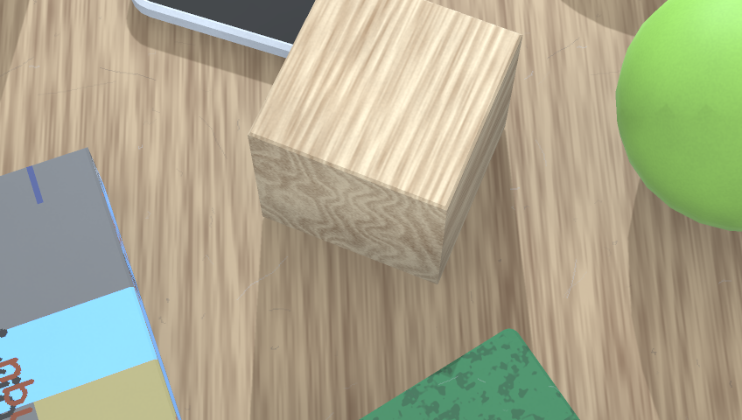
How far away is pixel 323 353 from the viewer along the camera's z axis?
0.410m

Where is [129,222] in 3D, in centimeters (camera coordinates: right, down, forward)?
(-7.3, 0.4, 42.6)

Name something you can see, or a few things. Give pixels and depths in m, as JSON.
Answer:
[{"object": "cube", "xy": [384, 128], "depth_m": 0.375}]

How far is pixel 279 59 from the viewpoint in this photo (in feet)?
1.471

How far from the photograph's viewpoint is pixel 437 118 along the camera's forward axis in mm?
376

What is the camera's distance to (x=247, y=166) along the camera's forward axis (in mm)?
433

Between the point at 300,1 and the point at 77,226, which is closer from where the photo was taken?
the point at 77,226

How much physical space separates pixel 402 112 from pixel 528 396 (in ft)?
0.271

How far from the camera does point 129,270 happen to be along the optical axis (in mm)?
400

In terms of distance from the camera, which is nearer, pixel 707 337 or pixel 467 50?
pixel 467 50

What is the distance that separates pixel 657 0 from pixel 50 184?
0.667 ft

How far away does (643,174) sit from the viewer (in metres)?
0.399

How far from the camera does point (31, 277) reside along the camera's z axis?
387 millimetres

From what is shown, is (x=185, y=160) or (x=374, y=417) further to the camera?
(x=185, y=160)

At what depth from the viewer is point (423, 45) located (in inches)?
15.14

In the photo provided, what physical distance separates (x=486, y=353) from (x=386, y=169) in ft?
0.183

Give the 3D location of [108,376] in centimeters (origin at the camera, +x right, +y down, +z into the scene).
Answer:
(-7.0, 4.5, 37.6)

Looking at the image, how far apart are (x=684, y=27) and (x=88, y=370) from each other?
0.186 metres
